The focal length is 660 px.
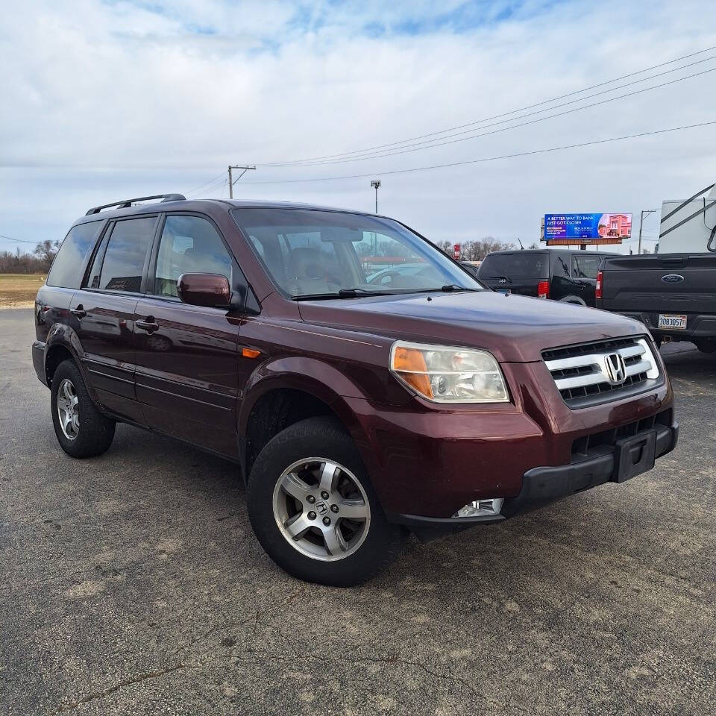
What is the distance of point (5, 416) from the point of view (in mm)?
6504

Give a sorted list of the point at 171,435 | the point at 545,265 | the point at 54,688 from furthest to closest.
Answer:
the point at 545,265, the point at 171,435, the point at 54,688

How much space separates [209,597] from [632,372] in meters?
2.16

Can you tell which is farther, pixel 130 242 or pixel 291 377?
pixel 130 242

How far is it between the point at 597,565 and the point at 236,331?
210 centimetres

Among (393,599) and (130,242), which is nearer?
(393,599)

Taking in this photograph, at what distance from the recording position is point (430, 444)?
2486 mm

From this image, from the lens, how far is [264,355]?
124 inches

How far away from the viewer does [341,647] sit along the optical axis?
2.50 meters

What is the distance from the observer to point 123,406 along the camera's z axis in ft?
14.3

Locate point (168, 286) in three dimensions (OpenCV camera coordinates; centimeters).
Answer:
(-115, -44, 399)

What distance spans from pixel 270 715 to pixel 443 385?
1293mm

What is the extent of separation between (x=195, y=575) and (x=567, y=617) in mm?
1673

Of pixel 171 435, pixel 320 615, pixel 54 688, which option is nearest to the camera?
pixel 54 688

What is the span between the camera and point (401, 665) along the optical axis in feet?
7.82

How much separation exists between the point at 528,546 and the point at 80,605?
2.13 m

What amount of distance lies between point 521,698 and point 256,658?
3.13 feet

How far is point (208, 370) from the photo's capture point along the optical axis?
351 centimetres

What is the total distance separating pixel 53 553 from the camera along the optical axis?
335 cm

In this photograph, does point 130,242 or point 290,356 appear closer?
point 290,356

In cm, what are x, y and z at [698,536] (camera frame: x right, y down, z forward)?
(180, 94, 347)

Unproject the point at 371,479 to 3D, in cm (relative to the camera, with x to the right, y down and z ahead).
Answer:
(5, 49, 266)

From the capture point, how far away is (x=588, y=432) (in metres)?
2.64
